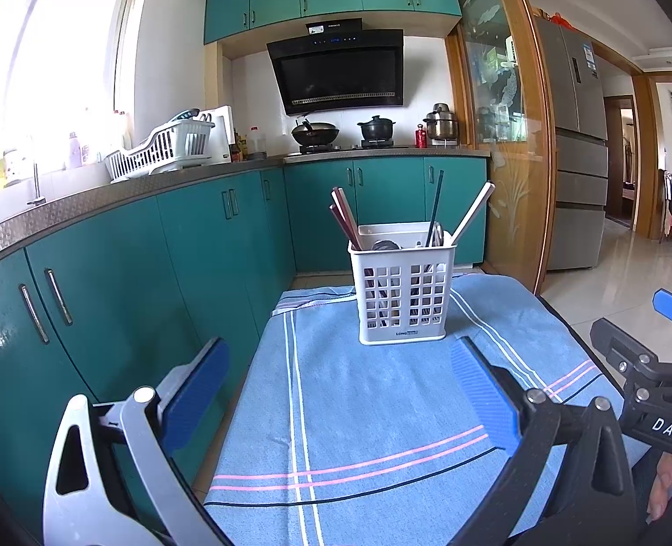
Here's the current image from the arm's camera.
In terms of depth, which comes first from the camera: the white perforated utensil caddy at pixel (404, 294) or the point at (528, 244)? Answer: The white perforated utensil caddy at pixel (404, 294).
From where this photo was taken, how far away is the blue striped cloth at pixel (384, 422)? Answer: About 0.280 meters from the camera.
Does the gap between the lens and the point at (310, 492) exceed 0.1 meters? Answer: Yes
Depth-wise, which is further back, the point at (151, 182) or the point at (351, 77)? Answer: The point at (351, 77) is more distant.
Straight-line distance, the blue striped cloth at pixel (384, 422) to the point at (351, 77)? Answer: That's roughly 1.996 meters.
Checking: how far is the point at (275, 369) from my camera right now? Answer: Approximately 0.381 meters.
